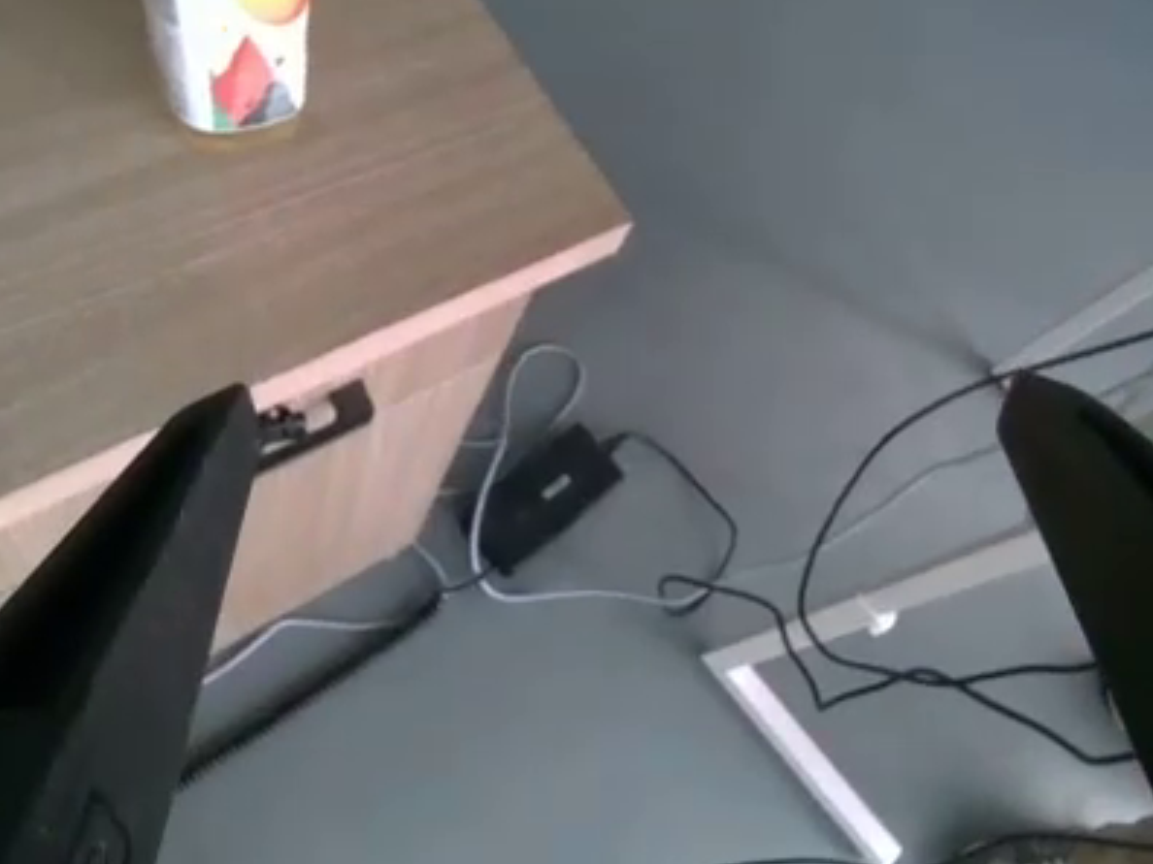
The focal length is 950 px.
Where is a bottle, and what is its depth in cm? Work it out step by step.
Location: (228, 27)
Edge pixels: (152, 37), (307, 37)
Apparent size = 307 - 152 = 155 px
True size ≈ 6.2 cm
Distance = focal length × true size / apparent size = 950 × 6.2 / 155 = 38.0 cm
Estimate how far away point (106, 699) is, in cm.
7.7
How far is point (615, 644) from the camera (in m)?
1.219
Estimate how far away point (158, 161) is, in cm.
43.3
